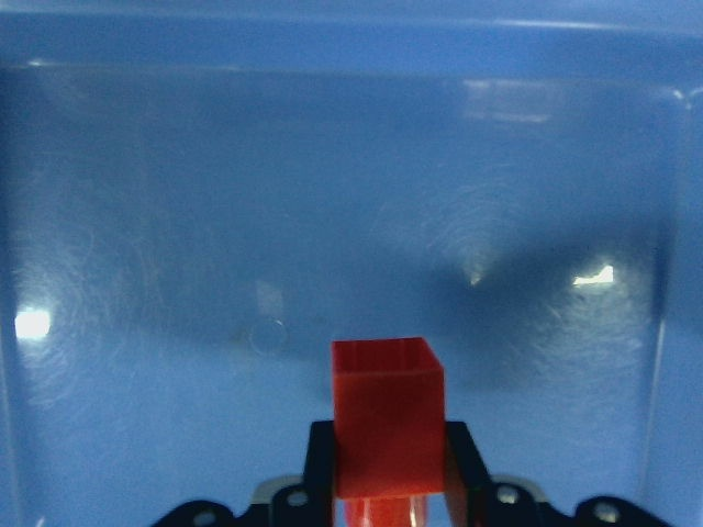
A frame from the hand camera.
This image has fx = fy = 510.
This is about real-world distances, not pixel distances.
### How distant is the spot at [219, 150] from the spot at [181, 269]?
Roughly 5 cm.

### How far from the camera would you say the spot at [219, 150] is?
Roughly 20 cm.

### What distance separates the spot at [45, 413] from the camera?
Roughly 22 cm.

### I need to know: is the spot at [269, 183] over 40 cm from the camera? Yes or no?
No.

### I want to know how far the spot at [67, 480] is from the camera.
Roughly 22 cm.

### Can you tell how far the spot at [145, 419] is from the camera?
Roughly 22 cm.

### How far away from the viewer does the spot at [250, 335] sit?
Roughly 22 cm.

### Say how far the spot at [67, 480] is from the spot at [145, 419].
Roughly 5 cm.

